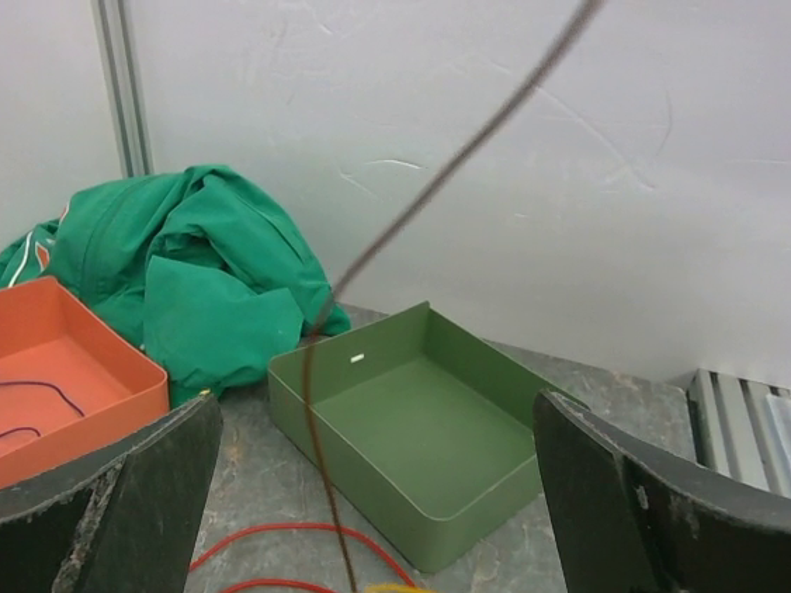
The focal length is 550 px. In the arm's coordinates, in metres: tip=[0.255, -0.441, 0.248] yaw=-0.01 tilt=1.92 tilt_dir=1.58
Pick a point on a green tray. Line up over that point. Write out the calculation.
Green tray: pixel (423, 408)
Spot straight below the gripper: below the picture
Offset right in the picture ≈ 0.050 m
Offset up in the picture ≈ 0.288 m
Picture right, in the arm's axes = (cos(yaw), sin(yaw)) = (cos(-0.01), sin(-0.01)) = (1.000, -0.010)
Picture up, in the arm's axes = (-sin(yaw), cos(yaw)) = (0.010, 1.000)
Move = offset right × picture right + offset up × picture up = 0.050 × (1.000, -0.010) + 0.288 × (0.010, 1.000) = (0.053, 0.287) m
New position = tip + move = (0.255, -0.441) + (0.053, 0.287) = (0.308, -0.154) m
Distance to move = √(0.053² + 0.287²) = 0.292 m
Lined up already (within 0.02 m)? 0.292 ≥ 0.02, so no
